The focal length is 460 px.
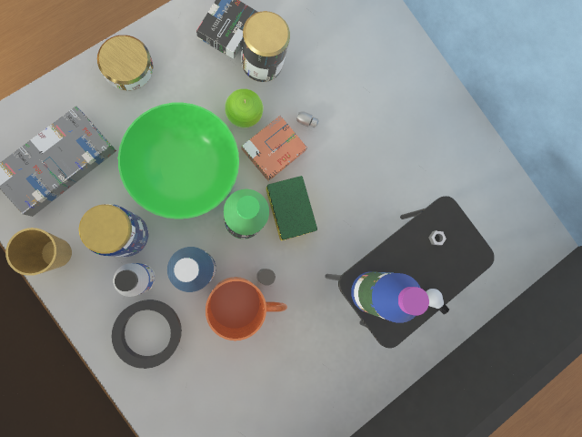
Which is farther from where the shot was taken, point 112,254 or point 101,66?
point 101,66

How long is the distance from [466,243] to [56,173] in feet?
2.077

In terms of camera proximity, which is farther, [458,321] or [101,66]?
[458,321]

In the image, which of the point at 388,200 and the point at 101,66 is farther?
the point at 388,200

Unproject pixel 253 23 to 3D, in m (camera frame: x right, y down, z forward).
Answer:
(-0.058, -0.302, 0.713)

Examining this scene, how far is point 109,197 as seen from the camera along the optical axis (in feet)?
2.512

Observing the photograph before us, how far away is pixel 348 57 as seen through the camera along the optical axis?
84.6cm

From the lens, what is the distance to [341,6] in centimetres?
85.4

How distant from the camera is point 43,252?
2.427 feet

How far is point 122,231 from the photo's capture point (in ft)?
2.069

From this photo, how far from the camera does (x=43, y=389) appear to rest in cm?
105.6

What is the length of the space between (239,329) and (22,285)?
2.875 ft

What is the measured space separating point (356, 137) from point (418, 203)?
0.166 metres

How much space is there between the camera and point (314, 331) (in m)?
0.789

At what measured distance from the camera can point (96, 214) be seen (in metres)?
0.628

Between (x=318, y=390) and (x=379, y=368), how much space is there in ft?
0.369

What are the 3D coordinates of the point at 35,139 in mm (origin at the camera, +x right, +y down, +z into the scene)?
(-399, -123, 721)

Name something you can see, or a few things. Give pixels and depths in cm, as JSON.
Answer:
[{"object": "jar", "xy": [113, 231], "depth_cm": 62.9}, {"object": "bottle", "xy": [191, 269], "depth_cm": 57.7}, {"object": "bowl", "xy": [178, 160], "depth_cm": 78.3}, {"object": "cup", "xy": [36, 251], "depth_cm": 72.3}]
